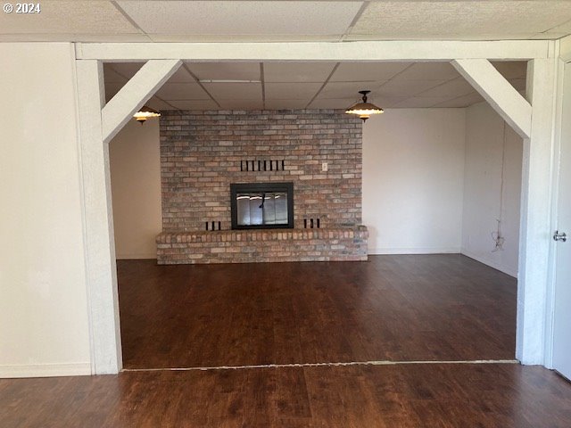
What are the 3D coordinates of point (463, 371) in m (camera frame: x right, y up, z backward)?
(1.22, -1.08, -2.89)

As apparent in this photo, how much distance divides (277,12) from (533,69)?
6.05 feet

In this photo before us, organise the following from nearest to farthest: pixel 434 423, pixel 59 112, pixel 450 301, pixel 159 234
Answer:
pixel 434 423 → pixel 59 112 → pixel 450 301 → pixel 159 234

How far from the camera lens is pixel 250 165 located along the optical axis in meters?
6.60

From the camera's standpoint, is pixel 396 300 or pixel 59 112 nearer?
pixel 59 112

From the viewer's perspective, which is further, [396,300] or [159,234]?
[159,234]

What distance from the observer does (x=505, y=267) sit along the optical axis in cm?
557

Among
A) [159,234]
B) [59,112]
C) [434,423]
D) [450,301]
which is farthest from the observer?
[159,234]

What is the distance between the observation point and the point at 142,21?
2348 mm

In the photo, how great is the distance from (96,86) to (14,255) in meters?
1.26

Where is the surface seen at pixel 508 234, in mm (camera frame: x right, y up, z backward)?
(2901, -272, -5453)

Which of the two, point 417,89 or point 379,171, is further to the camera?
point 379,171

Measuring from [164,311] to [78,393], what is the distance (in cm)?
156

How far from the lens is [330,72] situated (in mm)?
3885

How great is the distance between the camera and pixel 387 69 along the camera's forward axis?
3.82 metres

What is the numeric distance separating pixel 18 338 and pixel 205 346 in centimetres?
129

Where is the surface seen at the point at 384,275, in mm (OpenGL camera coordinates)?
(1287, -810, -5484)

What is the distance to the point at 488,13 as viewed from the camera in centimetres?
230

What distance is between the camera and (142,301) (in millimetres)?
4555

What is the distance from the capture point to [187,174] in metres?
6.58

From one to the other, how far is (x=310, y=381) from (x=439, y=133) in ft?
16.9

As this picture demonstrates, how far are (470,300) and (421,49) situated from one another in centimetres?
283

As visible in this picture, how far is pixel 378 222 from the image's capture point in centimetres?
679
